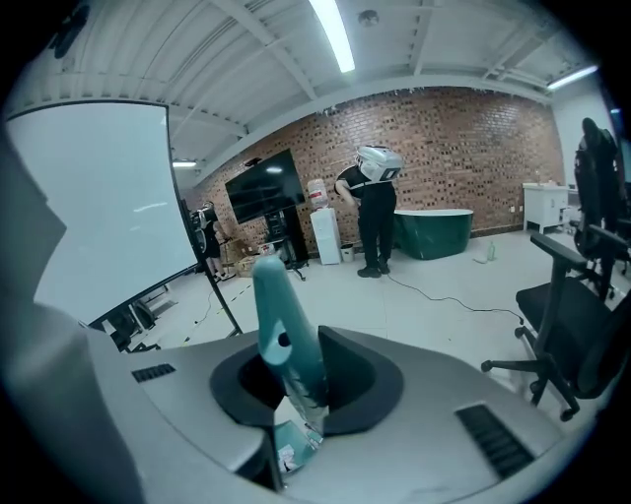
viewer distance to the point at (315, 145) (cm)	200.9
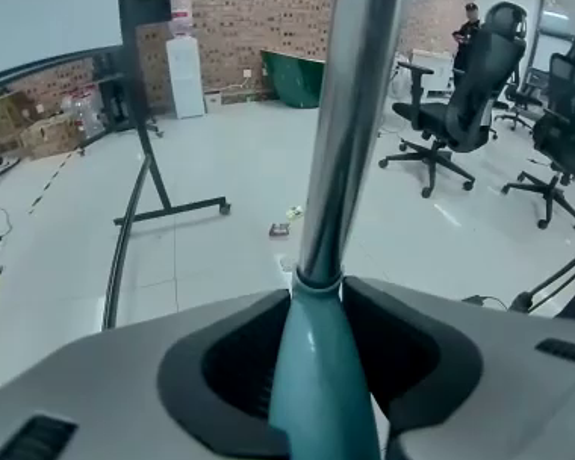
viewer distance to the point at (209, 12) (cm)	168.1
